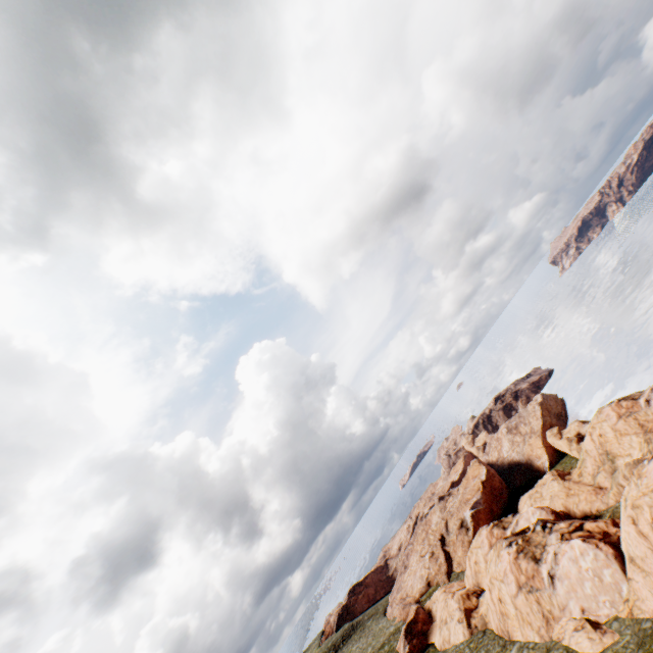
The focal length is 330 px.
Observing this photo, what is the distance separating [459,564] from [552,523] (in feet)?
121

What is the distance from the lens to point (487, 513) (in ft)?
211

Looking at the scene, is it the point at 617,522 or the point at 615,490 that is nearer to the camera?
the point at 617,522

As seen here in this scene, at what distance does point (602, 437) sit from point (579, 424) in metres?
23.3

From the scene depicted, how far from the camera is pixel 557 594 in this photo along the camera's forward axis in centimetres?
2830

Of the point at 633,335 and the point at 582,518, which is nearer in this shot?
the point at 582,518

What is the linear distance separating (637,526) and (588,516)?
73.7ft

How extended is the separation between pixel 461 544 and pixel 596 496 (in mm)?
28544

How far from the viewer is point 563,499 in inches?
1815

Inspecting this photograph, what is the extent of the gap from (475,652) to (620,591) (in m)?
18.0

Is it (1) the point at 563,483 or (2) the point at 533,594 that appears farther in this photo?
(1) the point at 563,483

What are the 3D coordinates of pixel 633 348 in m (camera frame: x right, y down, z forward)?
(69.37, 4.96, 73.88)

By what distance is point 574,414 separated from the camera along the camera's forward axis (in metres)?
78.9

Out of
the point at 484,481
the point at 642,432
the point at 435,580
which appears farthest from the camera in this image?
the point at 484,481

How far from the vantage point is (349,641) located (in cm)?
6925

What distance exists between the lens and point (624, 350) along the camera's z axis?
252ft

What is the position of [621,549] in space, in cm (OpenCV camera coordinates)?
(2314, 1747, 2558)

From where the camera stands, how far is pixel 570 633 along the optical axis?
84.5ft

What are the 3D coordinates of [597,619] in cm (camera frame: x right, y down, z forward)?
(2096, 2270, 2527)

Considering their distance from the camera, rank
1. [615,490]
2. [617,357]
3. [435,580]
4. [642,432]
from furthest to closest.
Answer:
[617,357]
[435,580]
[642,432]
[615,490]

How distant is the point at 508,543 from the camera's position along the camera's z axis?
113 ft

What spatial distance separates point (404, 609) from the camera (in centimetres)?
6169

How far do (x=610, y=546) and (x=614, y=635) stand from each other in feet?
18.7
